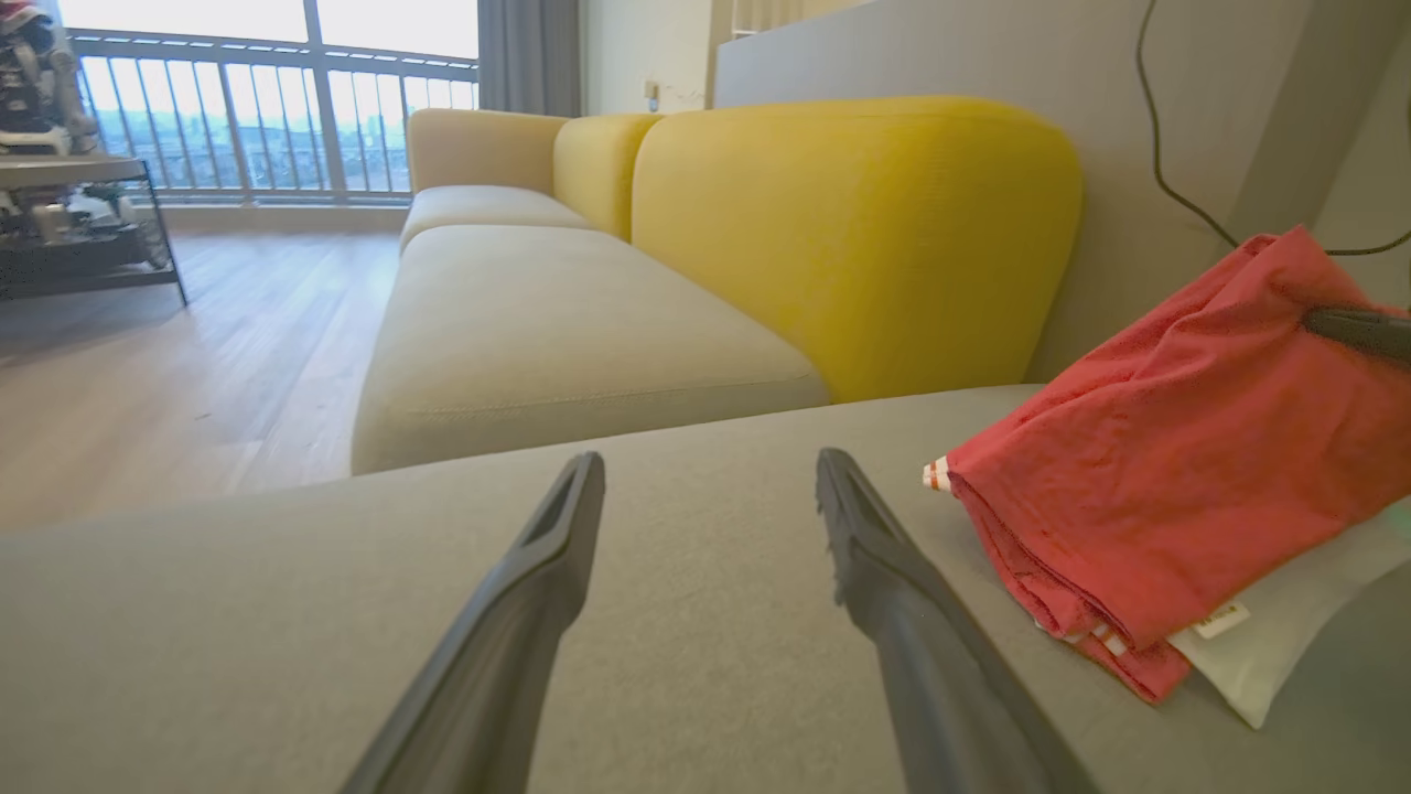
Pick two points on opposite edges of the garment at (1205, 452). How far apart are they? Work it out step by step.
Real span ~ 13.1 cm
Edges: (1120, 332), (1284, 563)
Span in pixels = sqrt((1284 - 1120)**2 + (563 - 332)**2) = 283 px
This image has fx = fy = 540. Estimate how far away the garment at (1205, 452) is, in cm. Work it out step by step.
Distance = focal length * real span / span in pixels = 540 * 13.1 / 283 = 25.0 cm
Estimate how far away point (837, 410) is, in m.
0.523
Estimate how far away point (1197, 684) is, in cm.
24.7
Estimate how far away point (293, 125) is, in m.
2.959
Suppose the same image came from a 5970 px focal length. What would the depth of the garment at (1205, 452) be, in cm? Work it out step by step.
Distance = focal length * real span / span in pixels = 5970 * 13.1 / 283 = 276.3 cm
